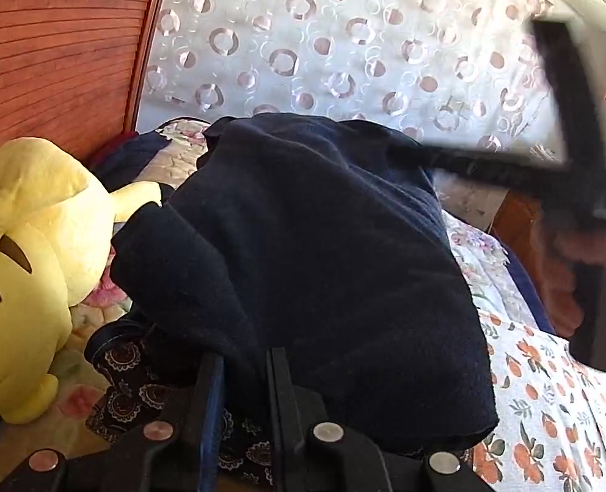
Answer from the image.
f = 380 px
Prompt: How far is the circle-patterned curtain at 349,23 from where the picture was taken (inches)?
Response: It's about 66.4 inches away.

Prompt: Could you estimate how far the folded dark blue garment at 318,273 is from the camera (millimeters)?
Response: 146 millimeters from the camera.

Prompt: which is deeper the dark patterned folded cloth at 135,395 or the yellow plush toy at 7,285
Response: The yellow plush toy is farther.

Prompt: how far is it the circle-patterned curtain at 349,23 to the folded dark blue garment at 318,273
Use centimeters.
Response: About 193.4 centimeters apart.

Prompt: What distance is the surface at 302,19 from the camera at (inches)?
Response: That's 65.7 inches.

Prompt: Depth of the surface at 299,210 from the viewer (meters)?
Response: About 0.167 meters.

